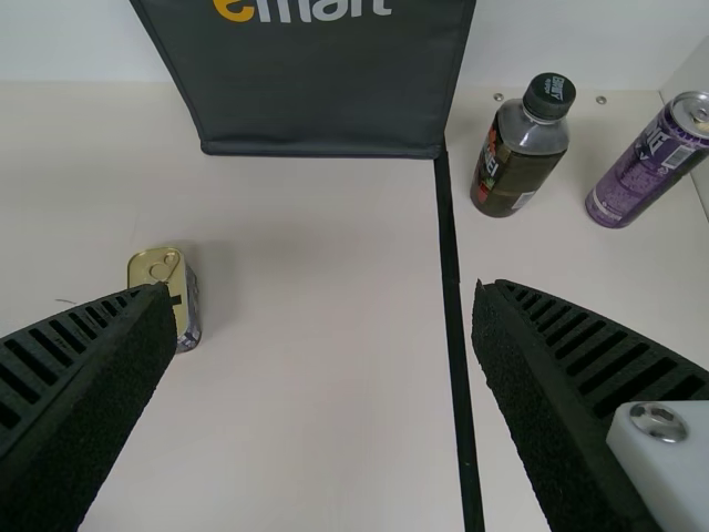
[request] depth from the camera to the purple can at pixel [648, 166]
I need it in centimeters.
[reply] Looks like 41.9 cm.
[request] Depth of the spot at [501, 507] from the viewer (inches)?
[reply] The spot at [501, 507] sits about 15.1 in away.
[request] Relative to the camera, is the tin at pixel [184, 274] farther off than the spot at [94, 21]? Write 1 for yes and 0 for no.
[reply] 0
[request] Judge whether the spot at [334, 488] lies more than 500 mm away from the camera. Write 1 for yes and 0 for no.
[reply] 0
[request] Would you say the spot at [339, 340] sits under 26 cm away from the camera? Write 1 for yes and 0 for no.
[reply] 0
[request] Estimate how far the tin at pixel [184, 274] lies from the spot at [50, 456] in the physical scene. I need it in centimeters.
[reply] Roughly 38.4 cm in a straight line.
